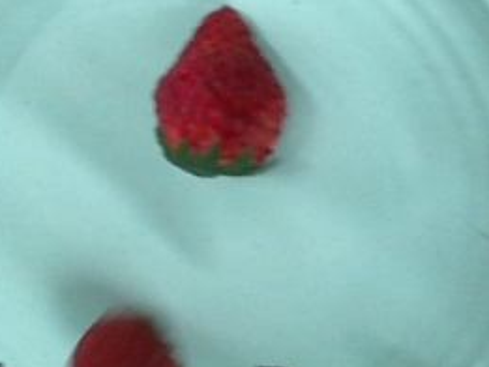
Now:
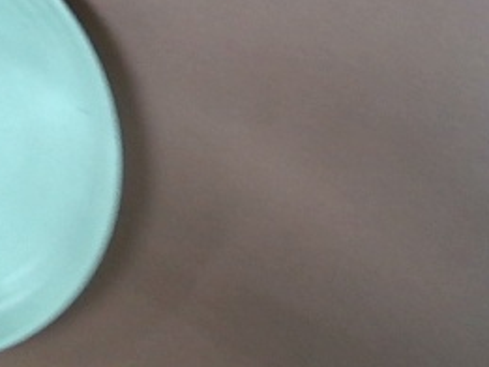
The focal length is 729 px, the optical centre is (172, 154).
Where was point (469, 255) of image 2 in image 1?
out of view
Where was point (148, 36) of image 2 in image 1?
out of view
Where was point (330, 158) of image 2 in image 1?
out of view
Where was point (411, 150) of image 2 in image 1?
out of view
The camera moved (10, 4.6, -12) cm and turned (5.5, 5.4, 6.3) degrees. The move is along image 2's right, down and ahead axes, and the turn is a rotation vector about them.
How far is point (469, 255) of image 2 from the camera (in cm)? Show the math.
In image 1: out of view, so can't triangulate
Depth by eye ~ 30.3 cm
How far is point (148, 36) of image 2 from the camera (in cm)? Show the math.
In image 1: out of view, so can't triangulate
Depth by eye ~ 29.6 cm
